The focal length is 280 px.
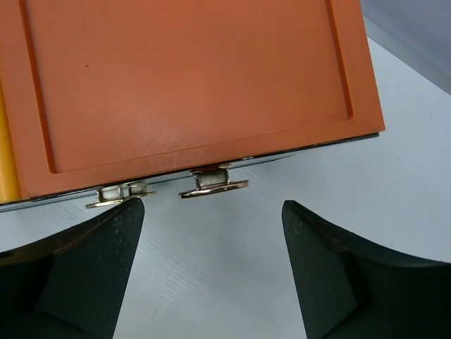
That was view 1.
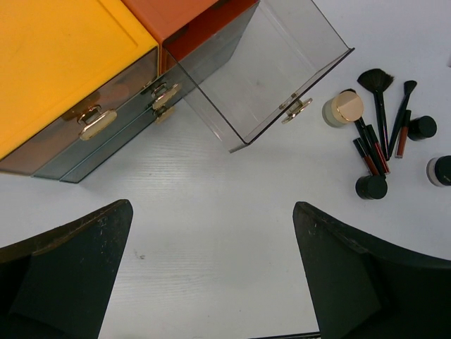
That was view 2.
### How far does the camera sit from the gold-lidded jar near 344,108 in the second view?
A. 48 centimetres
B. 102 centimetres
A

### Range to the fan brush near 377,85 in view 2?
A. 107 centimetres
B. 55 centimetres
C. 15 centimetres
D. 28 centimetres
B

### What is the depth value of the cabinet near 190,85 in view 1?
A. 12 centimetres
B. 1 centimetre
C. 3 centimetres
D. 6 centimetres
A

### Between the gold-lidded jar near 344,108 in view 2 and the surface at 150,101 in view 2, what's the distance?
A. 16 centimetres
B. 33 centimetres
B

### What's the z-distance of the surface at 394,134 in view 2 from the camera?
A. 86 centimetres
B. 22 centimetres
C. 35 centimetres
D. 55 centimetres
D

